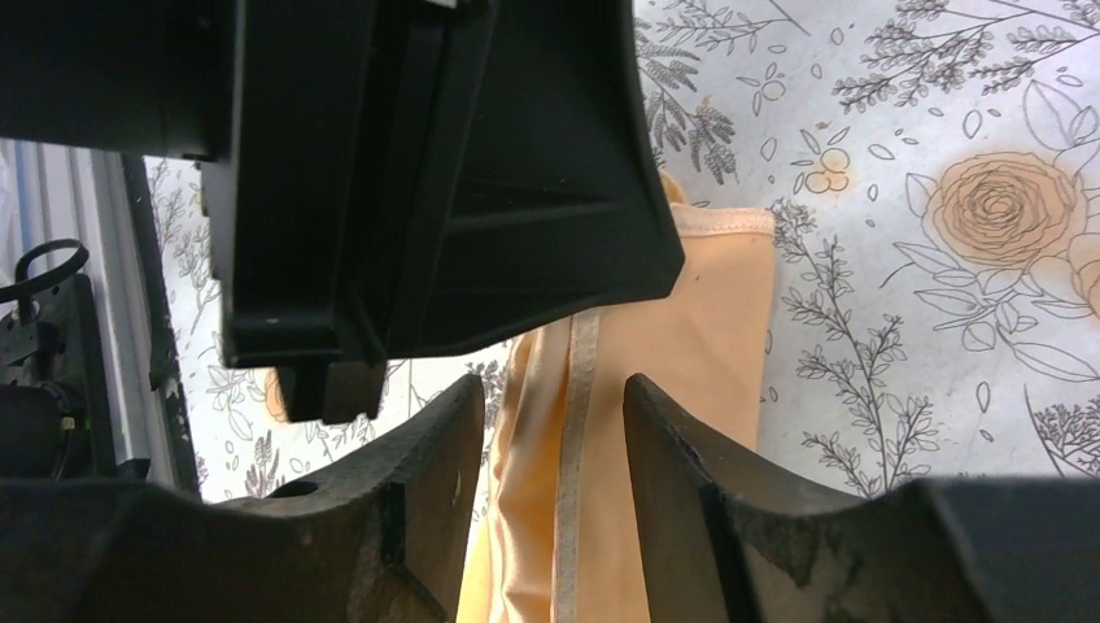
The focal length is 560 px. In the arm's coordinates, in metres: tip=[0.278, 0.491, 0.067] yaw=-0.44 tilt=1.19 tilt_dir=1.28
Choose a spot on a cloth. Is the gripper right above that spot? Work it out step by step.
Cloth: pixel (555, 383)
Spot straight below the gripper: (552, 386)
Gap right in the image ≈ 0.001 m
Gap up in the image ≈ 0.000 m
Image right, in the arm's axes = (cos(yaw), sin(yaw)) = (cos(-0.44), sin(-0.44)) = (0.905, -0.426)
Image up, in the arm's axes = (-sin(yaw), cos(yaw)) = (0.426, 0.905)
Move = gap right × image right + gap up × image up = 0.001 × (0.905, -0.426) + 0.000 × (0.426, 0.905) = (0.001, 0.000) m
New position = tip + move = (0.278, 0.491) + (0.001, 0.000) = (0.279, 0.491) m
Length of the move = √(0.001² + 0.000²) = 0.001 m
Lined up (within 0.02 m)? 0.001 < 0.02, so yes
